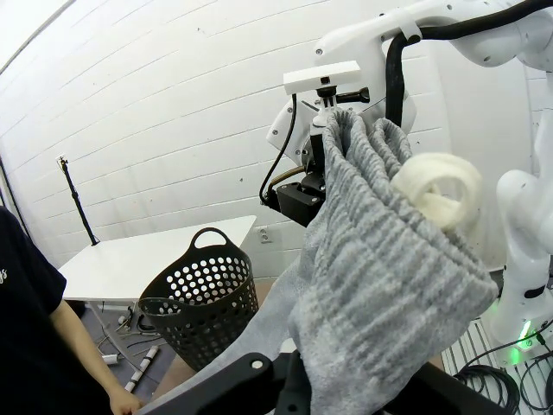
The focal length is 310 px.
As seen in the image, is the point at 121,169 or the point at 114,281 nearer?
the point at 114,281

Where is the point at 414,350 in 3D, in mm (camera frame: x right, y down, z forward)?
(35, 35, 67)

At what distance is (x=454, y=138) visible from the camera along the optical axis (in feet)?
4.753

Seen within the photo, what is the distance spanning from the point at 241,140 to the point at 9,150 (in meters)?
2.285

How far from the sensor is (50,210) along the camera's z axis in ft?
7.373

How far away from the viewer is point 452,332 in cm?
6.5

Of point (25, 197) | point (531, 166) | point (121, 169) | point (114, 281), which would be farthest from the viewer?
point (25, 197)

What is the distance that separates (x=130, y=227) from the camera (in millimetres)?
2119

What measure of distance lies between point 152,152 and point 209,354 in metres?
1.591

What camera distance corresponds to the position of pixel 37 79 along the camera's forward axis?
1773 mm

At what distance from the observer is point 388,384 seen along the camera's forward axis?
6.9 centimetres

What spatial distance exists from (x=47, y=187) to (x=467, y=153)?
10.057 feet

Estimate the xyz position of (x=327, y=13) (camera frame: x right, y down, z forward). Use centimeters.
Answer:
(27.7, -104.6, 140.9)

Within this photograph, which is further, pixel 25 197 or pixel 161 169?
pixel 25 197

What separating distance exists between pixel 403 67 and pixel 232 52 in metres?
0.921

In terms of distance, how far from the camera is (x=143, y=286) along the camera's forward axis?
1.043m

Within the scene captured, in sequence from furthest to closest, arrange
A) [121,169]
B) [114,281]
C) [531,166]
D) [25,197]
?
[25,197] > [121,169] > [531,166] > [114,281]

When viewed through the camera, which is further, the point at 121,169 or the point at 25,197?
the point at 25,197

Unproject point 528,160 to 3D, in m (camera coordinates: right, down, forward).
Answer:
(1.458, -0.294, 1.363)

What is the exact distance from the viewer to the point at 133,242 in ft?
4.895

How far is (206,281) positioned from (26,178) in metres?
2.587

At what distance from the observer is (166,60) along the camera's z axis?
161.6cm

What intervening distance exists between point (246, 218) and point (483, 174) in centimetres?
131.5
